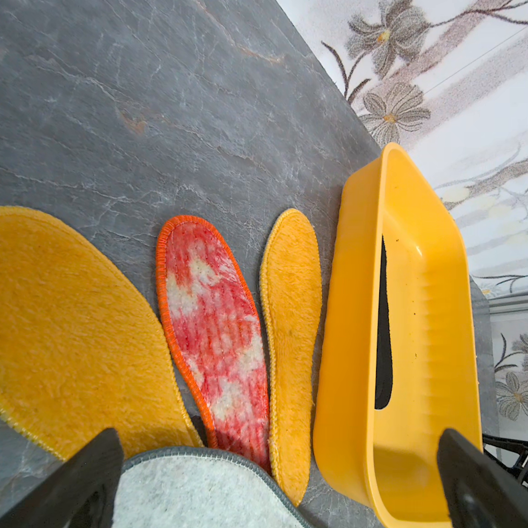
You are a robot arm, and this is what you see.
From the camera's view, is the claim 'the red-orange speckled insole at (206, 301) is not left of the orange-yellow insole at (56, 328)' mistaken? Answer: no
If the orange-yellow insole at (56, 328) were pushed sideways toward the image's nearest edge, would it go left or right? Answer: left
